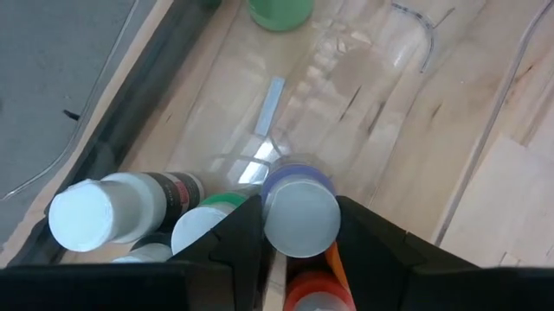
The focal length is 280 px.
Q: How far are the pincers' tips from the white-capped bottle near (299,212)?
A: It's 17 millimeters.
